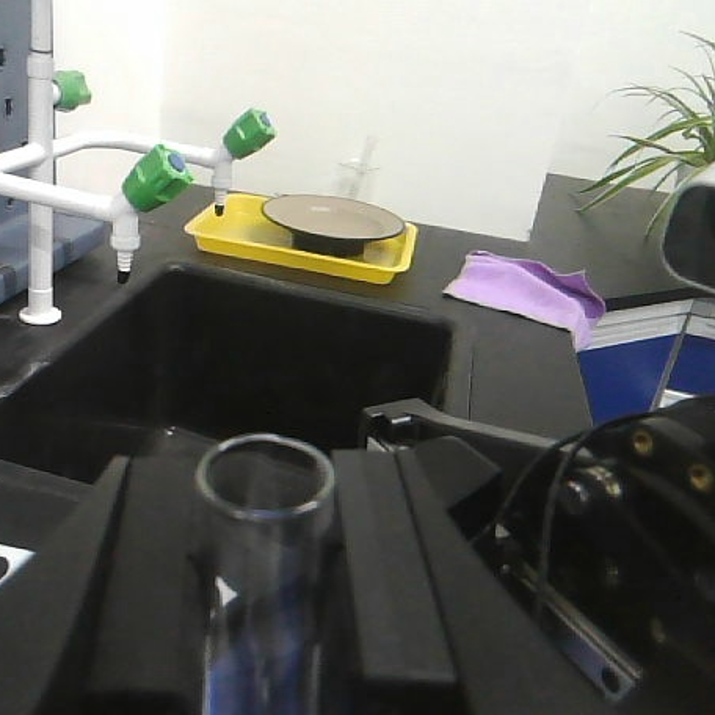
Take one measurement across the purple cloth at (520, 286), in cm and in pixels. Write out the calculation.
Actual span ≈ 20.6 cm
Edge pixels: (464, 263), (599, 319)
Span in the image = sqrt((599 - 464)^2 + (319 - 263)^2) = 146 px
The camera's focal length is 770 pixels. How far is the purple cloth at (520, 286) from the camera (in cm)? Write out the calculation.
Depth = focal length * actual span / span in the image = 770 * 20.6 / 146 = 108.6 cm
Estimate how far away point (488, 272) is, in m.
1.153
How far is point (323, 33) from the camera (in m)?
1.310
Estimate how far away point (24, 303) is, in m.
0.909
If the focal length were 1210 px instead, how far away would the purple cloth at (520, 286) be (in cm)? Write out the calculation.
Depth = focal length * actual span / span in the image = 1210 * 20.6 / 146 = 170.7 cm
